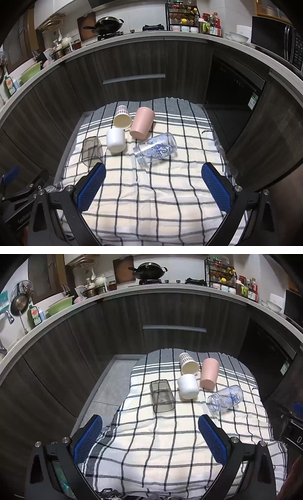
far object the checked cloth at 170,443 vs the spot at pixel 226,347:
spot at pixel 226,347
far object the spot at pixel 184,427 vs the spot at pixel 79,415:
spot at pixel 79,415
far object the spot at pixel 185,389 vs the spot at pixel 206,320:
spot at pixel 206,320
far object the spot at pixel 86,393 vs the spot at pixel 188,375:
spot at pixel 86,393
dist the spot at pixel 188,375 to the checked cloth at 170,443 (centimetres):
22
